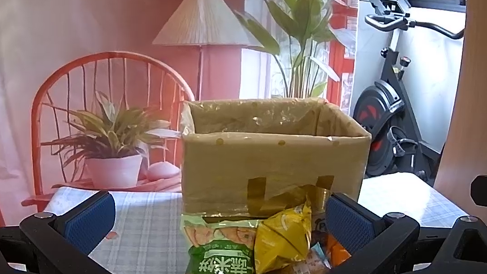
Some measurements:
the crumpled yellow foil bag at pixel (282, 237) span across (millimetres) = 80
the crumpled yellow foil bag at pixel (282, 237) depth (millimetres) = 422
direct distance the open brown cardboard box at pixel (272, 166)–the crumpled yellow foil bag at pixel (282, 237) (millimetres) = 113
